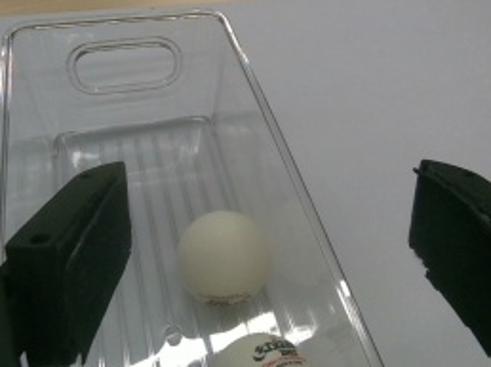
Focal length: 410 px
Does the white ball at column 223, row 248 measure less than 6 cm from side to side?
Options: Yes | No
Yes

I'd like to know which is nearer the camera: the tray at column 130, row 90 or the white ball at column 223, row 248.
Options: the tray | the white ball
the white ball

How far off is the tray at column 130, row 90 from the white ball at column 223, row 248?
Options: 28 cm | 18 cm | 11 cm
11 cm

